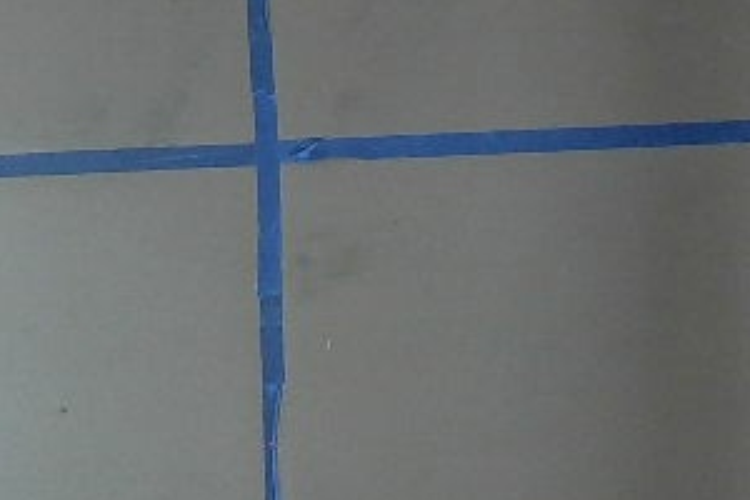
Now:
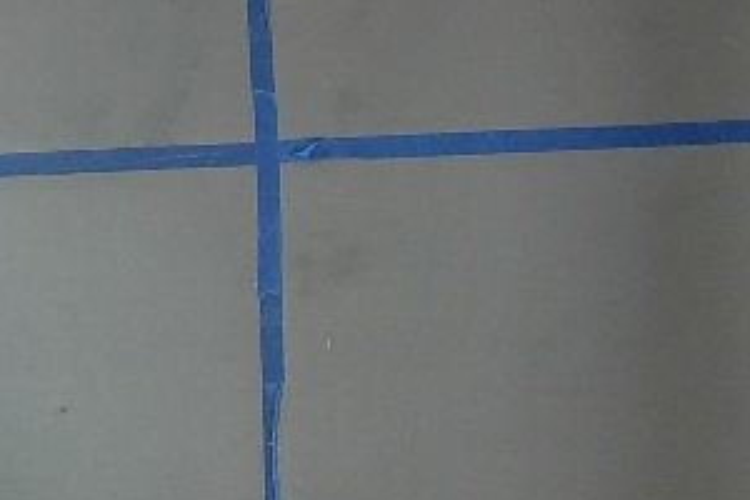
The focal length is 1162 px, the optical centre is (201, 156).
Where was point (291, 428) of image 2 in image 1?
[291, 428]
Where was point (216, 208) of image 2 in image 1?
[216, 209]
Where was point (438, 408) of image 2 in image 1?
[438, 408]
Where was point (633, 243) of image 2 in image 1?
[633, 244]
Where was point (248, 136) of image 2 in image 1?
[248, 136]
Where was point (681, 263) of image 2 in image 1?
[680, 264]
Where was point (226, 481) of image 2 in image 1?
[226, 481]
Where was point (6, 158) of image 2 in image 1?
[6, 159]
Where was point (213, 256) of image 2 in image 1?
[213, 256]
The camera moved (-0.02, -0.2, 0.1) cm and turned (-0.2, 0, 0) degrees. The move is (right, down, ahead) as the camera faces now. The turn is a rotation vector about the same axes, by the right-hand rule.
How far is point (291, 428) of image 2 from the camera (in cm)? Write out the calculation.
In image 1: (291, 428)
Lens distortion: small
Corrected for the turn = (291, 428) rotated by (0.2, 0, 0) degrees = (291, 424)
Disparity in y = 424 - 428 = -4 px, too small to triangulate
Estimated depth ≈ 51.1 cm
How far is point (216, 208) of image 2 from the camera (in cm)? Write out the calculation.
In image 1: (216, 209)
Lens distortion: small
Corrected for the turn = (216, 209) rotated by (0.2, 0, 0) degrees = (216, 205)
Disparity in y = 205 - 208 = -3 px, too small to triangulate
Estimated depth ≈ 50.2 cm
